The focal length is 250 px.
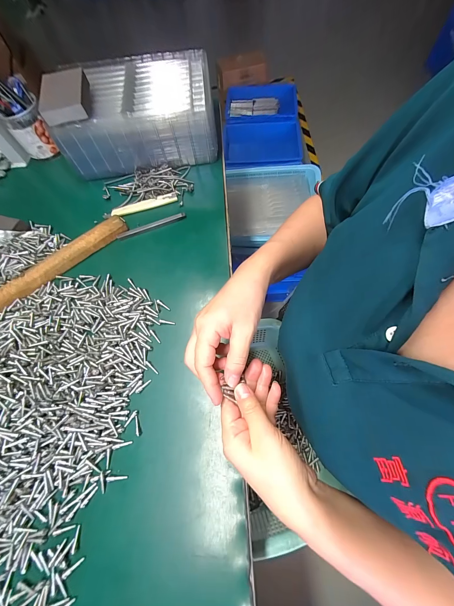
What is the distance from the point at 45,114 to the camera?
400 millimetres

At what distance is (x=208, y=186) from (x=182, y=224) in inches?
4.23

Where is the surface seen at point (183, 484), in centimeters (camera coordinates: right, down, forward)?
(-5.1, 21.3, 29.2)

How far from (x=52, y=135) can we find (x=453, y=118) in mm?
533

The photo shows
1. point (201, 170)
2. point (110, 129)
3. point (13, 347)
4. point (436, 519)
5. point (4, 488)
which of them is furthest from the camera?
point (201, 170)

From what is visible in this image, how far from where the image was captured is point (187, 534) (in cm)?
27.3

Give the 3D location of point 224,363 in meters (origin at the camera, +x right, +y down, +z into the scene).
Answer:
(-0.003, 0.064, 0.266)

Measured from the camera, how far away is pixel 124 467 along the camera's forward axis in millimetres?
303

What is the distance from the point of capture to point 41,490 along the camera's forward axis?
0.966ft

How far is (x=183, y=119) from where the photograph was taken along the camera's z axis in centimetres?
42.4

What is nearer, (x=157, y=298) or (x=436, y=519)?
(x=436, y=519)

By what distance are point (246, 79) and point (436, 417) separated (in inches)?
77.21

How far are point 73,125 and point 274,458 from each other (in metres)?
0.546

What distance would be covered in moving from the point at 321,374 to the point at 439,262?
0.378 ft

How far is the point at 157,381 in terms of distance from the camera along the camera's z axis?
0.343 meters

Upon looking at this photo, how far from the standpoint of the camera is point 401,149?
0.206 meters

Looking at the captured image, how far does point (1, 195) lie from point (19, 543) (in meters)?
0.625

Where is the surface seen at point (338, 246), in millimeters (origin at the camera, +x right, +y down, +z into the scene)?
(101, -51, 232)

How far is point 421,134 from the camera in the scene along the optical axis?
19.0cm

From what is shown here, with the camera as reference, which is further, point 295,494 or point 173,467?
point 173,467

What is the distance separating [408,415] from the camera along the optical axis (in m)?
0.165

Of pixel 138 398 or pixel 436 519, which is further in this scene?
pixel 138 398

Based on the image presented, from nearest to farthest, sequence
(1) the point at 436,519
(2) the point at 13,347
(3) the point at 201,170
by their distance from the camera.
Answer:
(1) the point at 436,519 → (2) the point at 13,347 → (3) the point at 201,170
